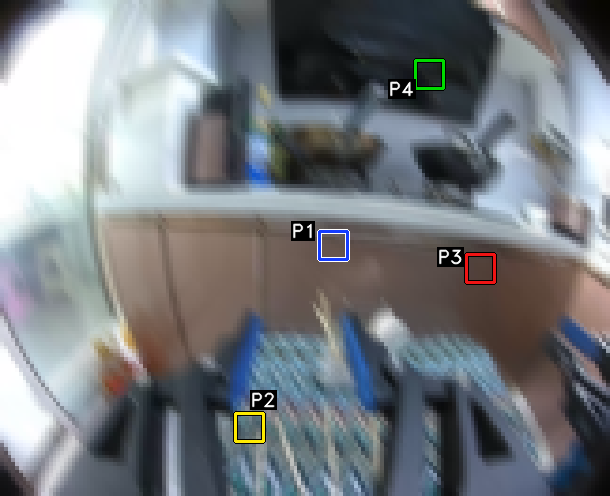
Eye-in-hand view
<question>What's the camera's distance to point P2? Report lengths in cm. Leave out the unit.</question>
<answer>31.1</answer>
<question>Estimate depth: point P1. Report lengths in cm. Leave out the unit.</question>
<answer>46.9</answer>
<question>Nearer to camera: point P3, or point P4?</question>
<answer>point P3</answer>
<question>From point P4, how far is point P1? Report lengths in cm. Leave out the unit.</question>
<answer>83.6</answer>
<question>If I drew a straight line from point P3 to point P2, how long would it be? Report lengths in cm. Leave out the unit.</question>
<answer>59.6</answer>
